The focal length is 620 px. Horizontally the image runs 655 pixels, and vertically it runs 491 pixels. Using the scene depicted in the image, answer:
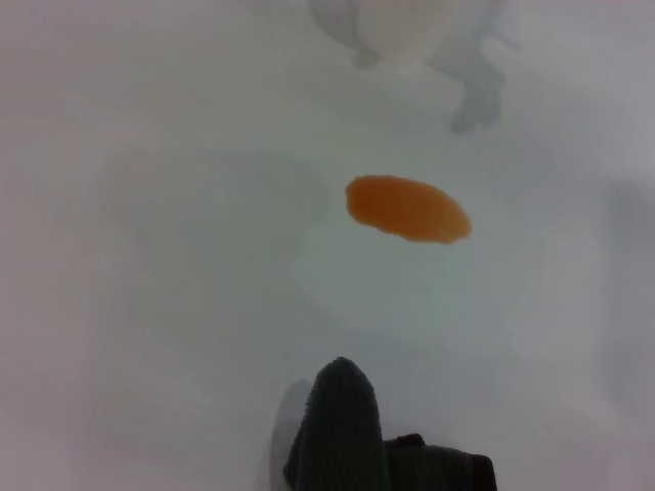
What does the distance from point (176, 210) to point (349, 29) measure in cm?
18.1

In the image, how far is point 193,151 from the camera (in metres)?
0.301

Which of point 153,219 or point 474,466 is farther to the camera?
point 153,219

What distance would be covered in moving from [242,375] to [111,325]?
5.4 cm

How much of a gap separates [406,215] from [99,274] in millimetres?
149

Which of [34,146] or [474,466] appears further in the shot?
[34,146]

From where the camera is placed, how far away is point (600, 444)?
0.271 m

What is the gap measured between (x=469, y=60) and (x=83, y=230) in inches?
10.50

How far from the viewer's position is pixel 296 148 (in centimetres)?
32.0

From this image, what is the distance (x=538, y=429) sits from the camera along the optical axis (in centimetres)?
26.7

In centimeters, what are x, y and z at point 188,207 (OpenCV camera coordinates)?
(-6.0, -1.9, 28.2)

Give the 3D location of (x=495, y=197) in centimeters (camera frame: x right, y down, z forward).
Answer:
(9.5, -2.7, 33.9)

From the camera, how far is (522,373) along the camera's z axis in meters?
0.280

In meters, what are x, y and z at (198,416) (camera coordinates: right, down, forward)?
(-0.045, 0.062, 0.231)

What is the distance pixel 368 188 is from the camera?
31.8 centimetres

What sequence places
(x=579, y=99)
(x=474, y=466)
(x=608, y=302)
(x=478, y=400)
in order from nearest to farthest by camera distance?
1. (x=474, y=466)
2. (x=478, y=400)
3. (x=608, y=302)
4. (x=579, y=99)

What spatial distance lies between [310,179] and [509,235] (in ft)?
0.354

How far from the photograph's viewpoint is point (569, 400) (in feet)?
0.915

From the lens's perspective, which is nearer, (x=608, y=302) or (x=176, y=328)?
(x=176, y=328)

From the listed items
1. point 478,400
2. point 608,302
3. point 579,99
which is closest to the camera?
point 478,400

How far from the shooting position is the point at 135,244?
0.867 feet

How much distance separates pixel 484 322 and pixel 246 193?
127 mm

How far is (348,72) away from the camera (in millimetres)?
366
